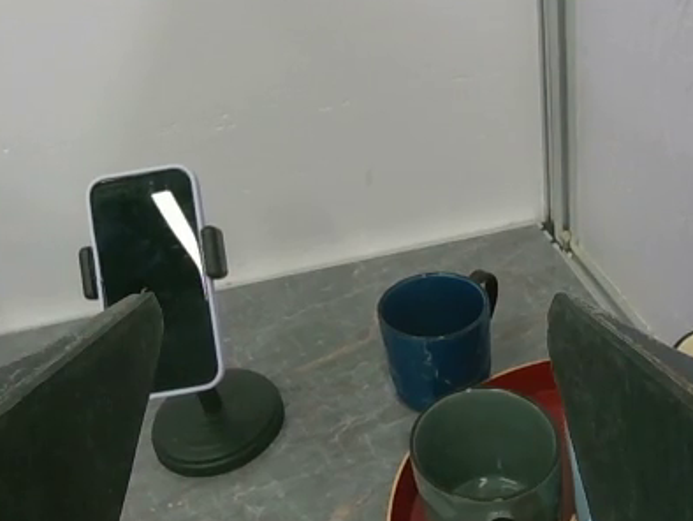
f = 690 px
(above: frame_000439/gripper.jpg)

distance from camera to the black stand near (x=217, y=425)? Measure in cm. 58 cm
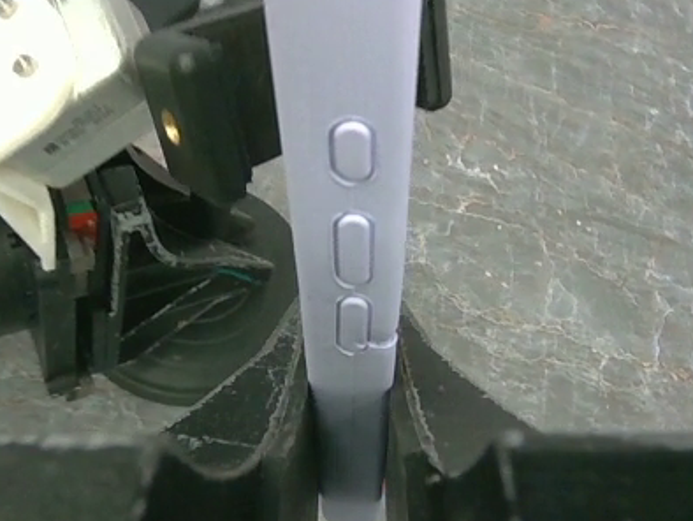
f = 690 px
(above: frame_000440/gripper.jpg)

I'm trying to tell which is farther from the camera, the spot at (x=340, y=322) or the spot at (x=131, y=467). the spot at (x=340, y=322)
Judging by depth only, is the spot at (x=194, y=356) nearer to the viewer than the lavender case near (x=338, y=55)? no
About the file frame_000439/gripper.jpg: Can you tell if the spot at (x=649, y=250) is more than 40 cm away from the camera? yes
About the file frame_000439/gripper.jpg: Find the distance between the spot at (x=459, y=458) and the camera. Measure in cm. 46 cm
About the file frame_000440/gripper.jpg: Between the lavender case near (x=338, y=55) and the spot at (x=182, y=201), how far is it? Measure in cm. 21 cm
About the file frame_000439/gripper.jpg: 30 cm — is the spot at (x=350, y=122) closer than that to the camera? no
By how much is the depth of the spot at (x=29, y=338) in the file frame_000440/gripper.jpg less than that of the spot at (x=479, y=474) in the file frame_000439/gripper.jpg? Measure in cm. 16 cm
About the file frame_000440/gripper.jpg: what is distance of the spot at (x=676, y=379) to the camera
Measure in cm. 38 cm
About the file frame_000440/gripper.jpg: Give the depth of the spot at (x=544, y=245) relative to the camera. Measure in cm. 40 cm
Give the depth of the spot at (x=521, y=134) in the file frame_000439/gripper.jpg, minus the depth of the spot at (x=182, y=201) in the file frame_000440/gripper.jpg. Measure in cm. 51 cm
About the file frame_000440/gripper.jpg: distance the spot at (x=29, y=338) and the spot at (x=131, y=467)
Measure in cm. 30 cm
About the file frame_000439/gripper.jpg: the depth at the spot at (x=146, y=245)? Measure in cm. 45 cm
